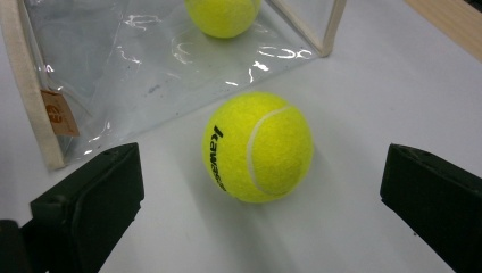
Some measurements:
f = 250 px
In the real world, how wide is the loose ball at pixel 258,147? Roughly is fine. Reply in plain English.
The loose ball at pixel 258,147: about 6 cm.
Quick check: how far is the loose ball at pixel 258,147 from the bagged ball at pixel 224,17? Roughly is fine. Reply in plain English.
13 cm or so.
